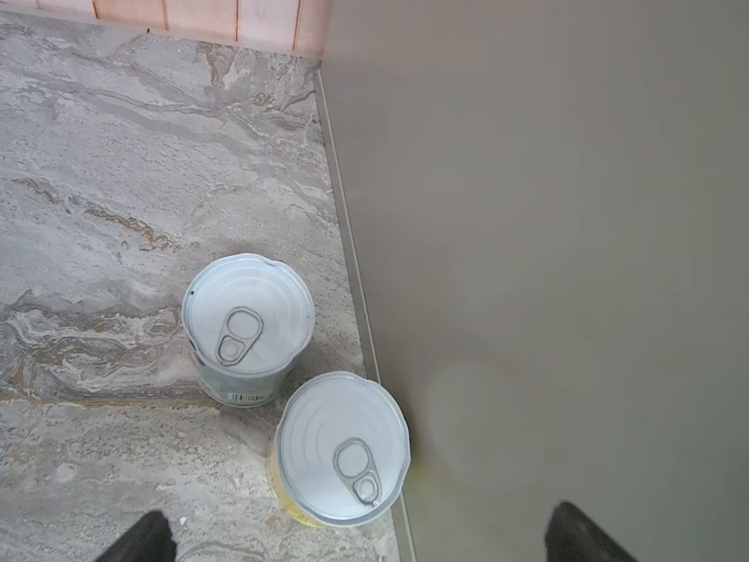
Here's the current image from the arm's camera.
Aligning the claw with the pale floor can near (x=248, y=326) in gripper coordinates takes 6.1 cm to the left and 3.1 cm down.
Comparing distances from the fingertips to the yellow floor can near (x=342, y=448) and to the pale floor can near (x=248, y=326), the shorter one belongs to the yellow floor can.
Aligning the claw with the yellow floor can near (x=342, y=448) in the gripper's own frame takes 0.7 cm to the left and 7.9 cm down.
